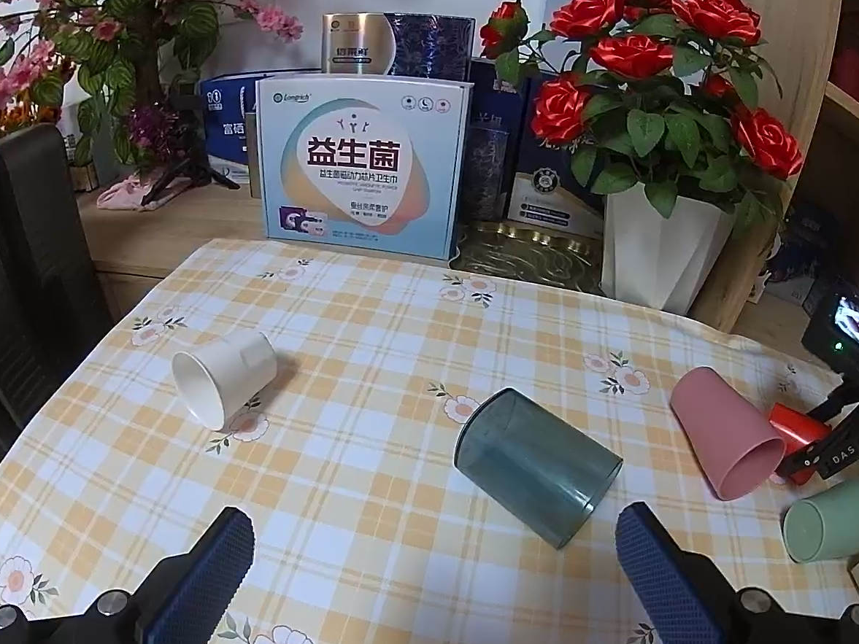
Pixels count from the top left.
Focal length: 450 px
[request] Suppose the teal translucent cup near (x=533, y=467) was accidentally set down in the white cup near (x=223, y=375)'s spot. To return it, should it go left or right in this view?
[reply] Right.
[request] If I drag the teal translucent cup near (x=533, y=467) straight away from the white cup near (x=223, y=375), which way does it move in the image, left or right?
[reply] Right.
